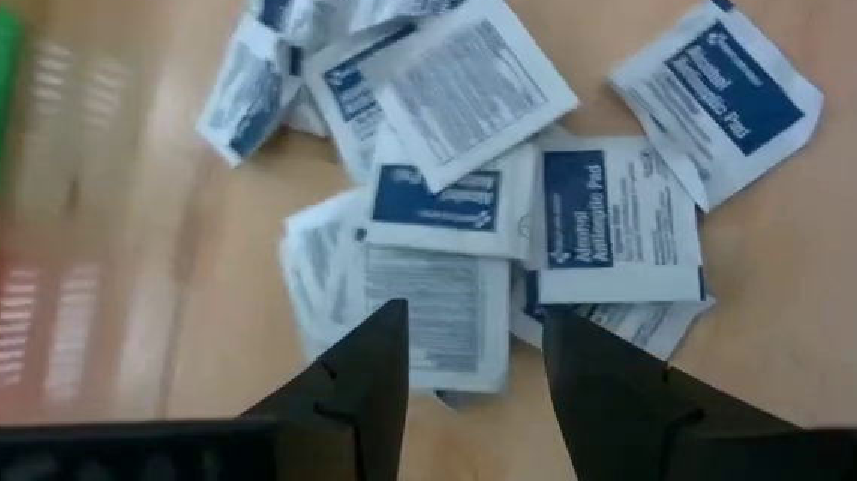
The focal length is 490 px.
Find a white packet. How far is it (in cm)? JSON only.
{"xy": [724, 102], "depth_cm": 13.8}
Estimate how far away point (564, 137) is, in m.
0.150
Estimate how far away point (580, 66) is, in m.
0.150
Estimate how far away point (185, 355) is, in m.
0.195
